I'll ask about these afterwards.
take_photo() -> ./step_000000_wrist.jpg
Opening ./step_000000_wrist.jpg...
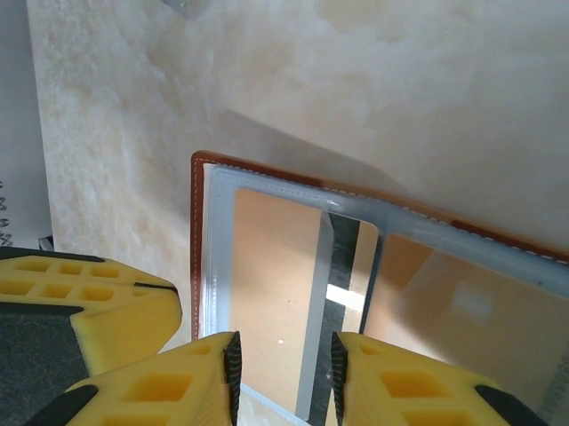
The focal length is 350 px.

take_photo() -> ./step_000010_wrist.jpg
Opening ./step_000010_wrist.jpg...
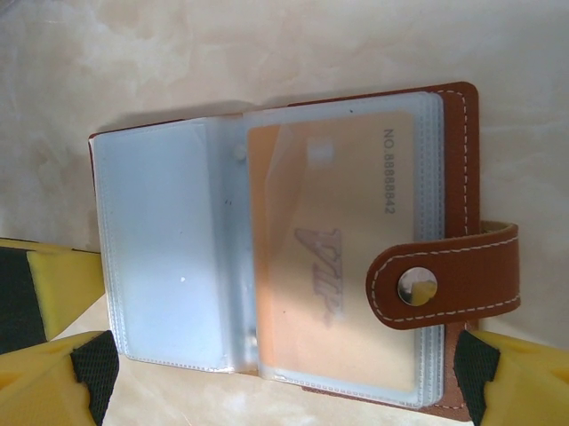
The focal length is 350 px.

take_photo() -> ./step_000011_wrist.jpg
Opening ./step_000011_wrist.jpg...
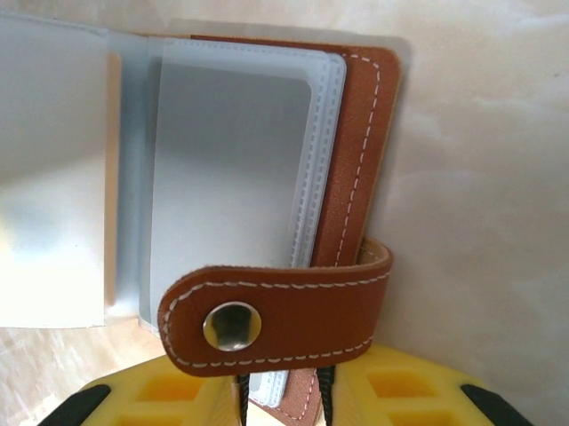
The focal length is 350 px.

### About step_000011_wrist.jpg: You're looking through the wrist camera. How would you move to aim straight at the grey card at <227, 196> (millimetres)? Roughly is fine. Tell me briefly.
Correction is 15 millimeters to the left and 38 millimeters up.

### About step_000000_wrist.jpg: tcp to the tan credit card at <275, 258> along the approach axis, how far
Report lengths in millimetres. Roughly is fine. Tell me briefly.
About 38 millimeters, forward only.

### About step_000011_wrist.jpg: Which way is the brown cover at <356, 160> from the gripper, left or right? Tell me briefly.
I'd say right.

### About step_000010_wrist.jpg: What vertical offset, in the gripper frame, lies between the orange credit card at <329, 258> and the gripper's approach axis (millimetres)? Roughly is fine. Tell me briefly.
Estimate: 15 millimeters up.

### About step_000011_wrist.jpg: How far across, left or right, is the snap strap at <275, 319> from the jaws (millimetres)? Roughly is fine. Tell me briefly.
About 2 millimeters to the left, I think.

